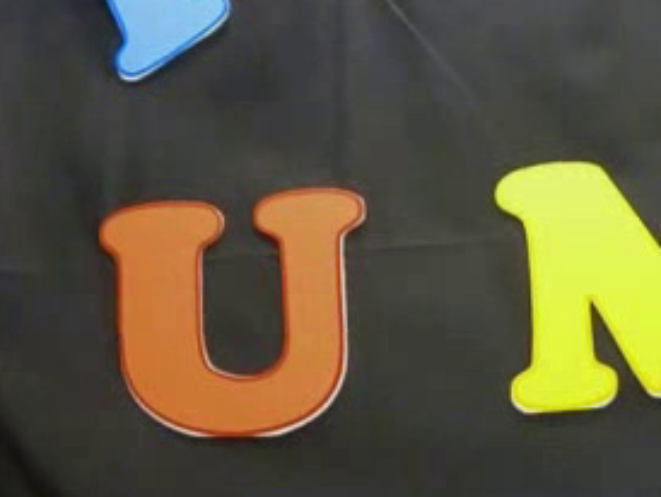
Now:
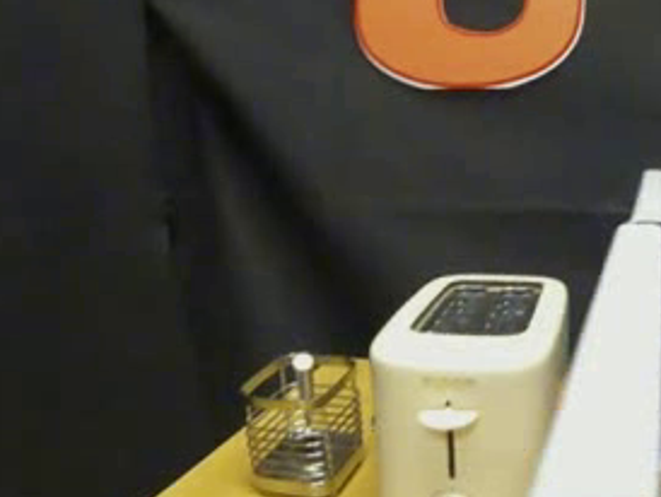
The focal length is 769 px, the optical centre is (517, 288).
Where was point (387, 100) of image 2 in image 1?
[161, 445]
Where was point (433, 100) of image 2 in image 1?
[205, 446]
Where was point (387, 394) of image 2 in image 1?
out of view
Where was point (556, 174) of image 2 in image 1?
out of view
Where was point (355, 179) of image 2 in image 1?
out of view
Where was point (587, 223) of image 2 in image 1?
out of view
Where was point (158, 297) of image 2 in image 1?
out of view
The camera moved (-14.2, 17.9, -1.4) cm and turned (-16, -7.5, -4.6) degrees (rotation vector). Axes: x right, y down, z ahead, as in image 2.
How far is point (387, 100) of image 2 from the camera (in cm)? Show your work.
In image 1: (161, 445)
Lens distortion: too large to triangulate
Estimated depth ≈ 82.7 cm
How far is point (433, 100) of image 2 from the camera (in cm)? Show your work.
In image 1: (205, 446)
Lens distortion: too large to triangulate
Estimated depth ≈ 82.5 cm
